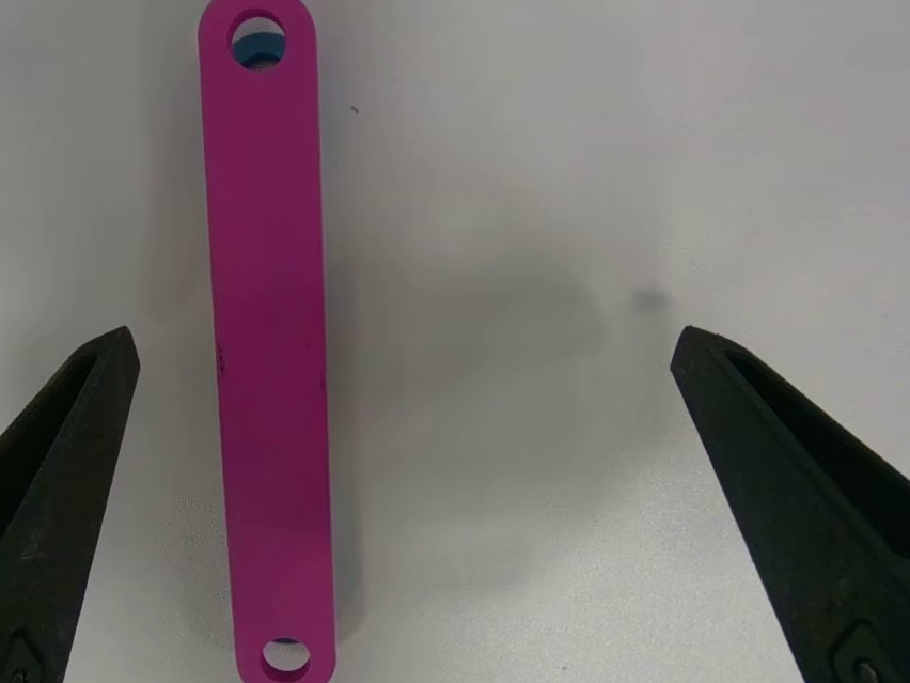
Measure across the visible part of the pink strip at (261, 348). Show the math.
Physical size ≈ 1.9 cm
Opposite edges: (215, 351), (325, 346)
Size in the image = √((325 - 215)² + (351 - 346)²) = 110 px
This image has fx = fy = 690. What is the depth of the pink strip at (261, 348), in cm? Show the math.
Distance from the camera = focal length · physical size / size in the image = 690 · 1.9 / 110 = 11.9 cm
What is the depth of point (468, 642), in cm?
14.7
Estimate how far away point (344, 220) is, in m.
0.133
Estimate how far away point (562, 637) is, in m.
0.147
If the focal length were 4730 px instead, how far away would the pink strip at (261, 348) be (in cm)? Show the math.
Distance from the camera = focal length · physical size / size in the image = 4730 · 1.9 / 110 = 81.7 cm
